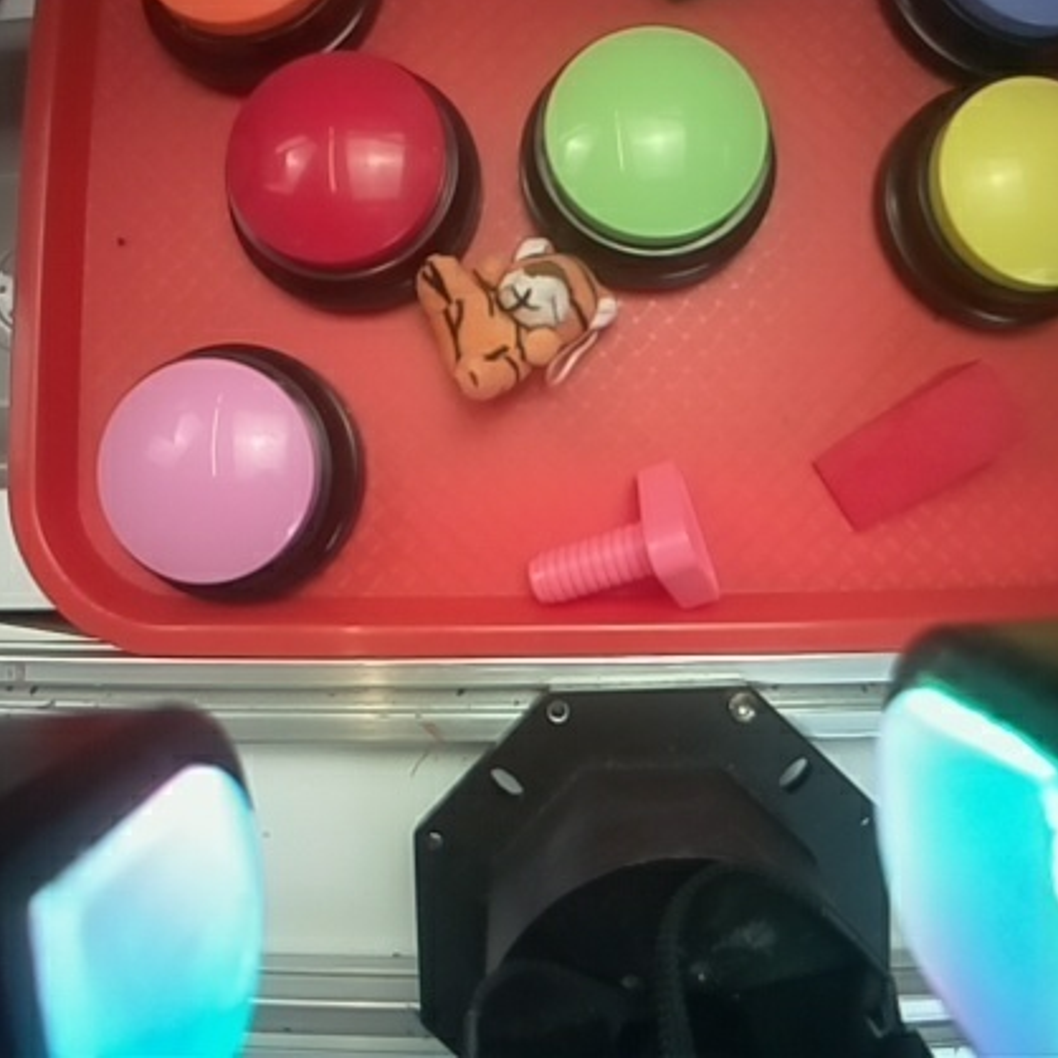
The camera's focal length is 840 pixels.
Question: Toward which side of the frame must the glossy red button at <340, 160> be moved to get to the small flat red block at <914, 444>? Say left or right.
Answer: Right

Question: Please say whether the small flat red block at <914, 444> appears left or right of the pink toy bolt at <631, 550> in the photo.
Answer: Right

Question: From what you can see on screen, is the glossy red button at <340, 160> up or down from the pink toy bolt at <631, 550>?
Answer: Up

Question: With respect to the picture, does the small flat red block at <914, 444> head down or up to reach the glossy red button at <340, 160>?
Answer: Up

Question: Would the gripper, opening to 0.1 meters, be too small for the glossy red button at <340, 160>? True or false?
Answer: False

